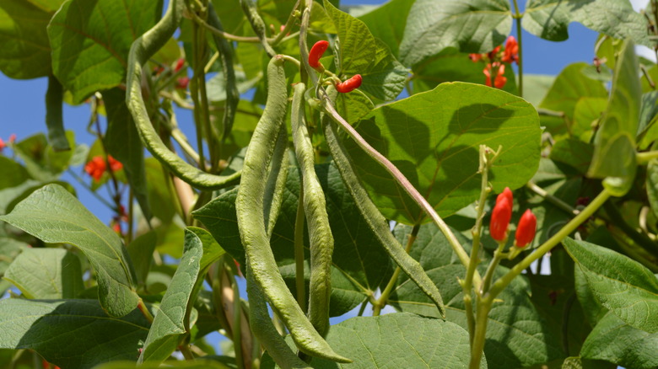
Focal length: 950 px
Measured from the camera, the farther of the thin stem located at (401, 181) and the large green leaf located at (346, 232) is the large green leaf.
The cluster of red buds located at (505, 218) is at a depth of 54.4 cm.
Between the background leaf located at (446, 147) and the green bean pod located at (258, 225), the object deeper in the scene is the background leaf.
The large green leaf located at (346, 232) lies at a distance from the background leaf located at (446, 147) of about 10.5 cm.
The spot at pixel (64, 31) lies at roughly 94.1 cm from the camera.
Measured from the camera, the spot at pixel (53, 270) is 92.6 cm away.
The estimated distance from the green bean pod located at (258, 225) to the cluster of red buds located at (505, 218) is 15.6 cm.
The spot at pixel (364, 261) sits 77.2 cm from the camera.
